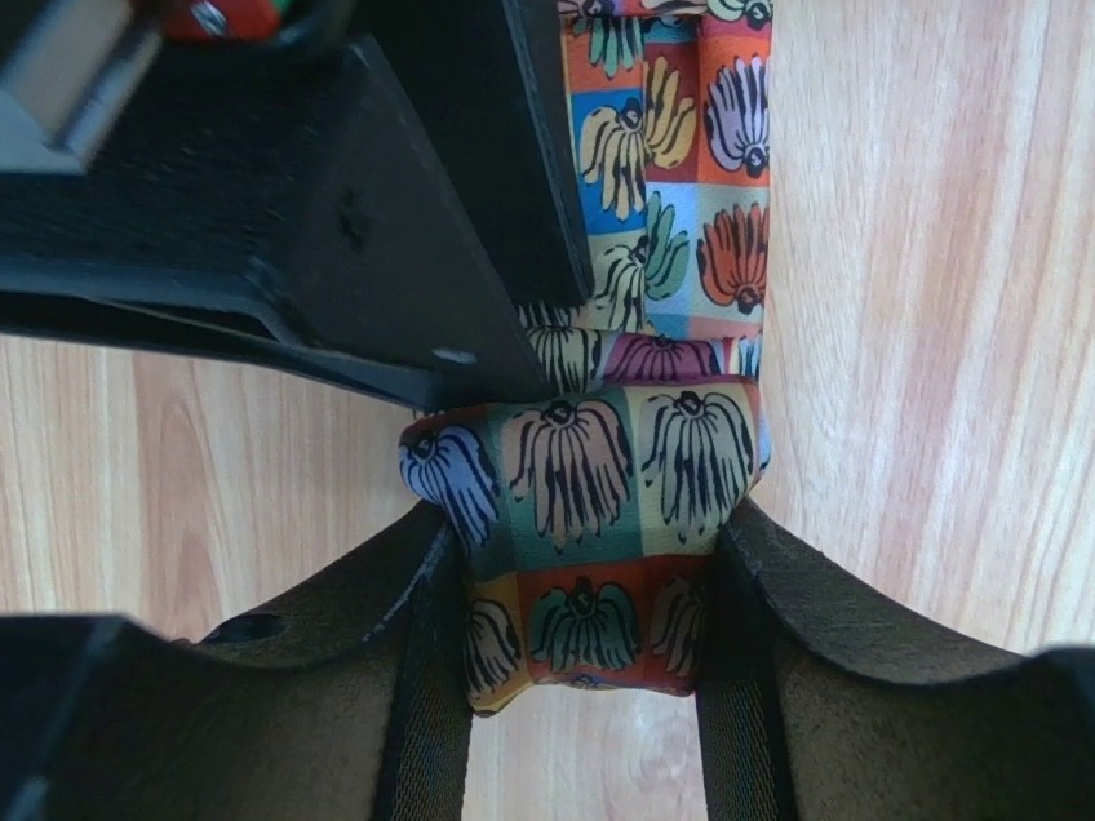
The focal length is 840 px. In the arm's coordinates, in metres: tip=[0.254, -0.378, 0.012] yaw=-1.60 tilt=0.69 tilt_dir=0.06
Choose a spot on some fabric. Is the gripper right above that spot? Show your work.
Fabric: at (586, 483)
Going straight down, the gripper lands at: (591, 471)
Offset right in the image ≈ 0.003 m
Offset up in the image ≈ 0.010 m
Image right, in the arm's axes = (cos(yaw), sin(yaw)) = (cos(-1.60), sin(-1.60)) = (-0.029, -1.000)
Image up, in the arm's axes = (-sin(yaw), cos(yaw)) = (1.000, -0.029)
Move = offset right × image right + offset up × image up = 0.003 × (-0.029, -1.000) + 0.010 × (1.000, -0.029) = (0.010, -0.003) m
Goal = tip + move = (0.254, -0.378) + (0.010, -0.003) = (0.264, -0.381) m
Length of the move = √(0.010² + (-0.003)²) = 0.010 m
Lined up (within 0.02 m)? 0.010 < 0.02, so yes
